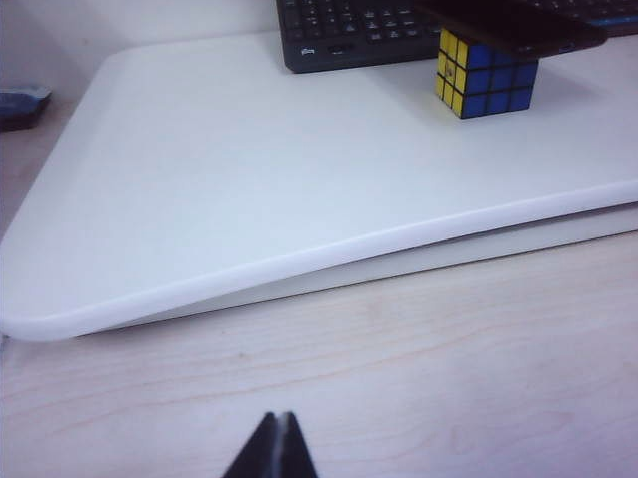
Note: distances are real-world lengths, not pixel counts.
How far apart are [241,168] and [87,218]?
0.099 metres

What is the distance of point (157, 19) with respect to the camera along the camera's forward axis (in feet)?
1.806

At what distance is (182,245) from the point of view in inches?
9.99

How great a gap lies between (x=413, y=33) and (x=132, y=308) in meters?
0.371

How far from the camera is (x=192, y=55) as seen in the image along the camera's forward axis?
49.2 cm

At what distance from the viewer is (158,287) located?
231 mm

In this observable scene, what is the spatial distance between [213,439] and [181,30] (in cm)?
49.6

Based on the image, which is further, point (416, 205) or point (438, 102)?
point (438, 102)

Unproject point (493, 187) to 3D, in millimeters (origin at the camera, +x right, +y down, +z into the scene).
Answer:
(107, -31, 278)

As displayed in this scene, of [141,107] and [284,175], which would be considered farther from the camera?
[141,107]

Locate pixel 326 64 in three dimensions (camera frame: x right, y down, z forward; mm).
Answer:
(7, -164, 429)

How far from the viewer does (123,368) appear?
256 mm

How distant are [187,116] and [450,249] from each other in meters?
0.239

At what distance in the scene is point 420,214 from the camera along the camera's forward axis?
26.3cm

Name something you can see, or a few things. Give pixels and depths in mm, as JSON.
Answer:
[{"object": "cube", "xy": [486, 80], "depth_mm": 331}, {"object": "dark slab", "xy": [519, 28], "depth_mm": 295}, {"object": "wooden desk", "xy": [398, 370], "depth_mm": 242}]

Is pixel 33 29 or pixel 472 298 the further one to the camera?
pixel 33 29

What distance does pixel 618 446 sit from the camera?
0.668ft

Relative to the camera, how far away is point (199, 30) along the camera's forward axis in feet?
1.822
